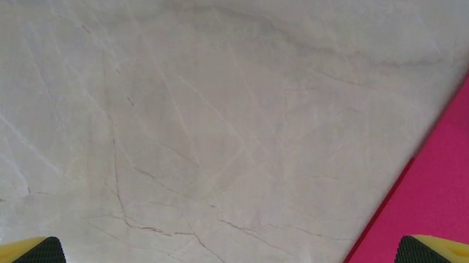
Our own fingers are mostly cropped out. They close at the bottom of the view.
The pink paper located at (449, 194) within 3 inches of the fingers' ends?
no
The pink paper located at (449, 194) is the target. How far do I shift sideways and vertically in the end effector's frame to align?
5.6 inches to the right and 2.4 inches down
